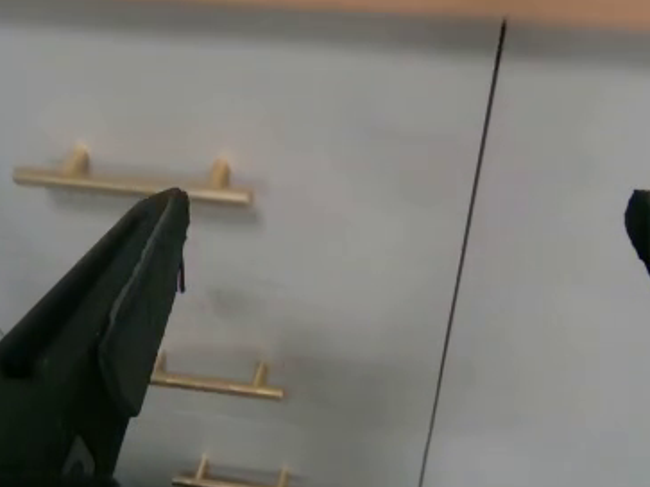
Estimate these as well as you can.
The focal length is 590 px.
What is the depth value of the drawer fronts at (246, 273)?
The drawer fronts at (246, 273) sits about 19.3 inches away.

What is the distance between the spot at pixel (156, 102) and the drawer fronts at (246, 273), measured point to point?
Around 6.8 inches, point to point.

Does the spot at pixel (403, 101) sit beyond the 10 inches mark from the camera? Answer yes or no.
yes

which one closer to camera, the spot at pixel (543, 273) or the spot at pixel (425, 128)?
Pretty sure it's the spot at pixel (425, 128).

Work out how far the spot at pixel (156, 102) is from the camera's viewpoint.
About 14.3 inches.

